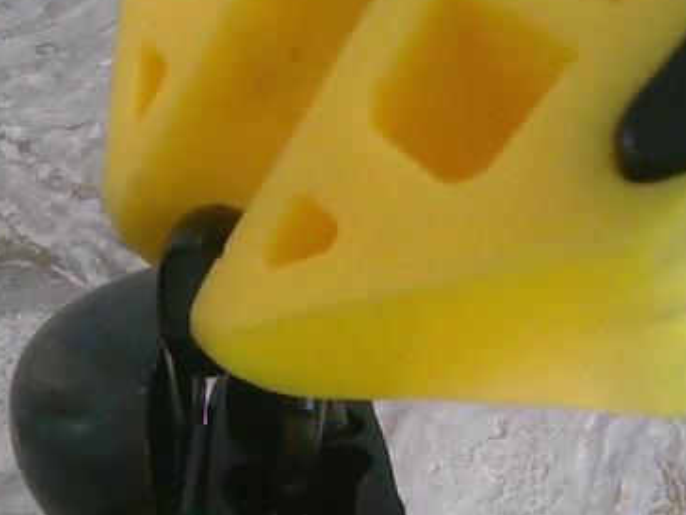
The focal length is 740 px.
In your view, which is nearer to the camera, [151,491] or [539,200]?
[539,200]

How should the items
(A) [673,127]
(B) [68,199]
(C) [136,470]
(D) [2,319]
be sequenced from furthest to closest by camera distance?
1. (B) [68,199]
2. (D) [2,319]
3. (C) [136,470]
4. (A) [673,127]

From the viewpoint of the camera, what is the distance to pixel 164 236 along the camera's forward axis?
0.067m

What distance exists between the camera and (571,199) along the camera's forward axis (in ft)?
0.128

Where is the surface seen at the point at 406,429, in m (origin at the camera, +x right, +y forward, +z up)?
(0.024, 0.280, -0.065)

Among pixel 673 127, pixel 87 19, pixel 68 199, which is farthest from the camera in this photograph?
pixel 87 19

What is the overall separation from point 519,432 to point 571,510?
0.115 ft

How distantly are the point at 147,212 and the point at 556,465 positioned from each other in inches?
10.03

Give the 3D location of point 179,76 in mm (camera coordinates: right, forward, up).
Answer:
(-13, 60, 15)

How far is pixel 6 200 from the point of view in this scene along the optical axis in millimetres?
317

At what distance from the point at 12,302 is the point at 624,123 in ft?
0.909

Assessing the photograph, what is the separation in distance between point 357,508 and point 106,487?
0.024 m

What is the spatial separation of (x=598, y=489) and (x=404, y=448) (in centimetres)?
7.5

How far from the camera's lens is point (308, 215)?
0.168 ft

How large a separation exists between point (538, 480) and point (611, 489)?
0.030m

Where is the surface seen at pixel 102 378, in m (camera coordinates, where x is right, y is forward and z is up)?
(-0.022, 0.067, -0.011)

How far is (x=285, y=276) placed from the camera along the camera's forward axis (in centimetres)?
5.1

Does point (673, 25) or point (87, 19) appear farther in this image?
point (87, 19)

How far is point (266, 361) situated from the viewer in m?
0.055

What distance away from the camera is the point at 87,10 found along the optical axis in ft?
1.533

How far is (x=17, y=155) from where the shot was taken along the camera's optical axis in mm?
342

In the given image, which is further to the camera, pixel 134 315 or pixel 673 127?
pixel 134 315

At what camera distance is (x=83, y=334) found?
71mm
